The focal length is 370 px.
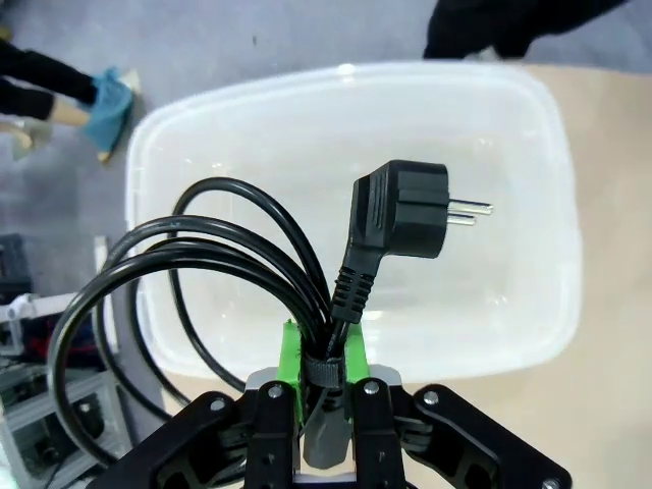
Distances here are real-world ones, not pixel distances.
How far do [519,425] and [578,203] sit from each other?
0.803ft

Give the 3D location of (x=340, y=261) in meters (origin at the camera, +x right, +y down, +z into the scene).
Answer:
(0.016, 0.008, 0.349)

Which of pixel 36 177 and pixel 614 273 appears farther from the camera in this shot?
pixel 36 177

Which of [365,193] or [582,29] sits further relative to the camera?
[582,29]

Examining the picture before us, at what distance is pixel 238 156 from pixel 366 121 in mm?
128

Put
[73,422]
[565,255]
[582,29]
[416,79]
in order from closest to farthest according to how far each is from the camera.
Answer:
[73,422], [565,255], [416,79], [582,29]

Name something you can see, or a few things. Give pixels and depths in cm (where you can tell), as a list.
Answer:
- chunky plug (402,209): 11.6 cm
- clear plastic bin (530,305)
- thick black power cable (205,264)

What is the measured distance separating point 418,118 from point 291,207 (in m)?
0.145

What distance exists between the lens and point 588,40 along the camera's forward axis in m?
1.011

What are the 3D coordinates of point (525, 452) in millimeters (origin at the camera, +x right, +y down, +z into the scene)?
(51, 51, 75)

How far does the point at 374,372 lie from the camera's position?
0.119m

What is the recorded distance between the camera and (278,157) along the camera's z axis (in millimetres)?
347

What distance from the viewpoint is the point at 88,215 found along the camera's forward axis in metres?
1.436

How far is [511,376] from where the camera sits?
333mm

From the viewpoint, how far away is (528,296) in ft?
0.911

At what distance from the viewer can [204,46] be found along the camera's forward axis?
4.339 ft

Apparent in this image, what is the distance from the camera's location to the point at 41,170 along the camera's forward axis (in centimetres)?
149.2

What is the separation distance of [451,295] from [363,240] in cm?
23.9
